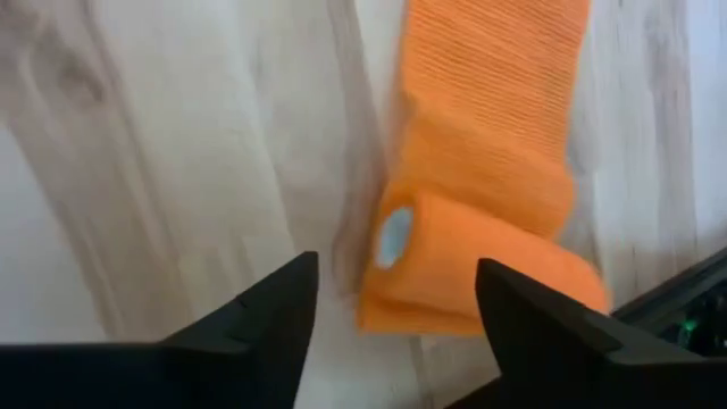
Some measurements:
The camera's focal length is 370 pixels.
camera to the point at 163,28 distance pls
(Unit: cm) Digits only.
11
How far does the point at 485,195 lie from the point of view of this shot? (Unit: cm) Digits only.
16
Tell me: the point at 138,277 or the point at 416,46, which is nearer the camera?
point at 138,277
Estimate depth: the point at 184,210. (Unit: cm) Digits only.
12
